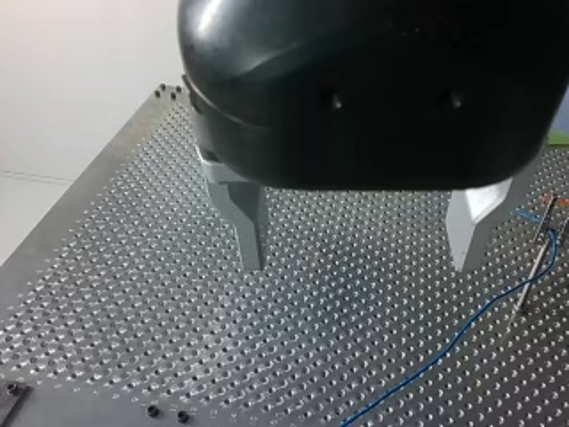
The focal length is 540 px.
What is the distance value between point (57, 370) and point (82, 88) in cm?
129.8

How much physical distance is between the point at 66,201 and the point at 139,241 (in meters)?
0.140

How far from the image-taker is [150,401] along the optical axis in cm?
54.1

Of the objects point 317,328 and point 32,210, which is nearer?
point 317,328

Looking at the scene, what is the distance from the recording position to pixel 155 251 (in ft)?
2.331

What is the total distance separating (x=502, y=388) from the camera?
0.551 metres

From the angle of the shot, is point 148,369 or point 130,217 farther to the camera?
point 130,217

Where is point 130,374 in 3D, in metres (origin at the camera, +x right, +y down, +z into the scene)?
(-0.158, 0.166, 0.565)

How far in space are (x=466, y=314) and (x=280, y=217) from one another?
0.287 m

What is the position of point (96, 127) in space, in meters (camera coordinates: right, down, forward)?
(-0.592, -0.272, 1.772)

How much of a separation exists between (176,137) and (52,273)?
33.5 centimetres

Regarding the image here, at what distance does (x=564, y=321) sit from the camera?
0.622 metres

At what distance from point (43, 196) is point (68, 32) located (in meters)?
0.643

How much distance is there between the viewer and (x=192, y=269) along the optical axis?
686 mm

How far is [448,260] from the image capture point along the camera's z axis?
2.305 feet

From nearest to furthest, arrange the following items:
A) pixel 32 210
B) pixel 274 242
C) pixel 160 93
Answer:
pixel 274 242
pixel 160 93
pixel 32 210

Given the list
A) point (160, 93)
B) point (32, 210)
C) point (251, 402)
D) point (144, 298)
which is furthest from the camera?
point (32, 210)

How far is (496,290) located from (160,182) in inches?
19.79

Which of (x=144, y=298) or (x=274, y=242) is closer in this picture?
(x=144, y=298)

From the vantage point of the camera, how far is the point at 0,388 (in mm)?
548

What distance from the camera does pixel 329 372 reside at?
0.566 metres

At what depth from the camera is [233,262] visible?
697mm

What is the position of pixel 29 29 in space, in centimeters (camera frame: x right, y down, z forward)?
(-72.3, -52.3, 161.1)
